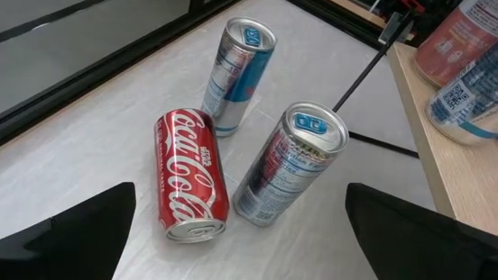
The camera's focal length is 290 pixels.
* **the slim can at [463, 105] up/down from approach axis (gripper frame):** Up: 1 centimeter
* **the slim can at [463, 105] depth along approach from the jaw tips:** 11 centimeters
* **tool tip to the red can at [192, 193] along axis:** 12 centimeters
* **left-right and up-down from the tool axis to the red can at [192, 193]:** Left: 3 centimeters, then down: 7 centimeters
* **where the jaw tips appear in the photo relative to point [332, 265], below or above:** Above
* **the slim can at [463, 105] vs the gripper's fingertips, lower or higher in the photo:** Higher
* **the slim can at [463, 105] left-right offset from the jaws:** Right: 17 centimeters
